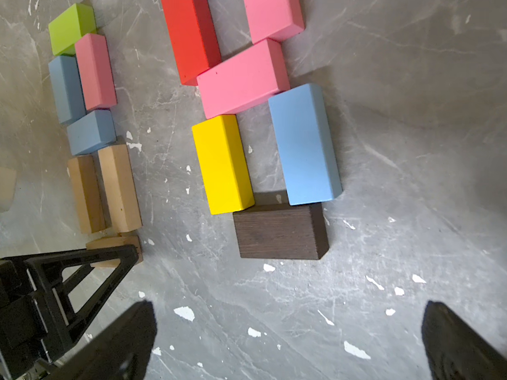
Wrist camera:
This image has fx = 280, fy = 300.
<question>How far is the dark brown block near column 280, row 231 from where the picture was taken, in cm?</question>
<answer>Approx. 17.2 cm.</answer>
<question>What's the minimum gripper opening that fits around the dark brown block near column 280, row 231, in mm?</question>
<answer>Approx. 31 mm.</answer>
